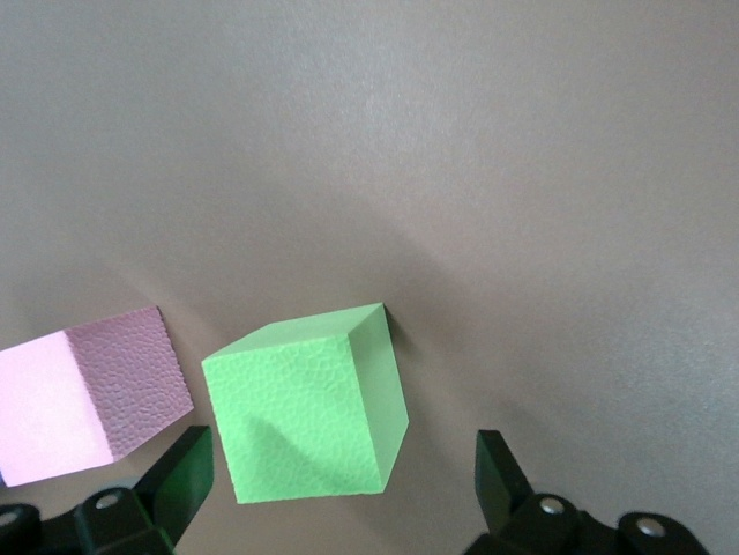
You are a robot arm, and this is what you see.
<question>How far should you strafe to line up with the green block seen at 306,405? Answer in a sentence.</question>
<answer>The lateral offset of the green block seen at 306,405 from the gripper fingertips is 0.5 inches to the left.</answer>
